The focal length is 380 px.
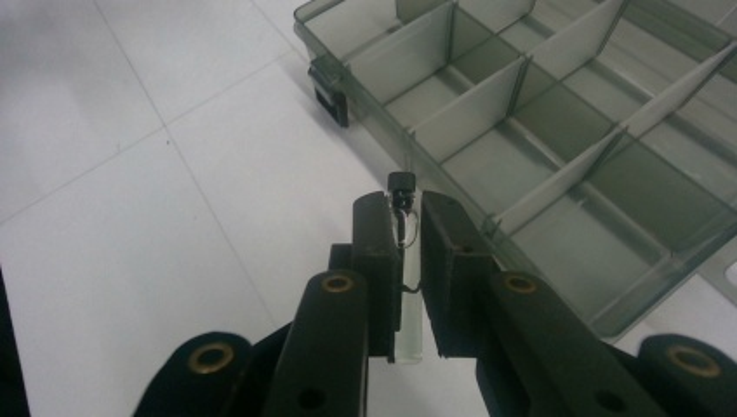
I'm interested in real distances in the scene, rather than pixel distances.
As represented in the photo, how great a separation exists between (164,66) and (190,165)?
86mm

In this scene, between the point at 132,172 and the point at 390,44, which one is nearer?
the point at 390,44

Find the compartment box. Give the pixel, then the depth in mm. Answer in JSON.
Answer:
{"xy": [557, 148], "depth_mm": 180}

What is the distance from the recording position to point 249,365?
0.186 ft

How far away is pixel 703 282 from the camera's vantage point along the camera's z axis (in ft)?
0.502

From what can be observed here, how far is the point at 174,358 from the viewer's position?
0.056 m

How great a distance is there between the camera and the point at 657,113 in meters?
0.164

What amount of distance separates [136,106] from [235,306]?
0.493 ft

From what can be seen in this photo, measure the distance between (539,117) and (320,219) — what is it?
115 millimetres

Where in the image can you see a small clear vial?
(407, 313)

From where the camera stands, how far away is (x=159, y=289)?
182mm

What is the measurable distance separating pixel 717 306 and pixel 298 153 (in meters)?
0.197

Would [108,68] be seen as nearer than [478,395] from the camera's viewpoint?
No

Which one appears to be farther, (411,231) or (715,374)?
(411,231)

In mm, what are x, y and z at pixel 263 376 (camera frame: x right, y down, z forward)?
(-17, 27, 61)

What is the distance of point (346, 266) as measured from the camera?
3.32 inches

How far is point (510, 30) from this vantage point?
222 millimetres

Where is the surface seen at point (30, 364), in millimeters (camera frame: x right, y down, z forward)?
(-156, 72, 174)

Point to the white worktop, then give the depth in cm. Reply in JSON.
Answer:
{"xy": [174, 216], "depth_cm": 19.8}

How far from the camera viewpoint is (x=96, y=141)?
22.6 centimetres
